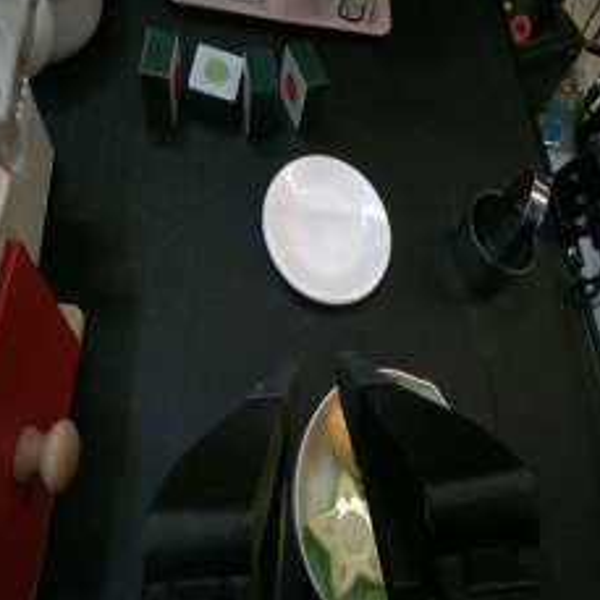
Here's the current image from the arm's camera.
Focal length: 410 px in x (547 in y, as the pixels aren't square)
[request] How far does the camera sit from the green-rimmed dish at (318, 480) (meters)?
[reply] 0.281
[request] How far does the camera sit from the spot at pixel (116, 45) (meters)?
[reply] 0.391
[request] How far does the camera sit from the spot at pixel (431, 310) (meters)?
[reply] 0.359
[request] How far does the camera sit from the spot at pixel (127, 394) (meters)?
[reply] 0.296
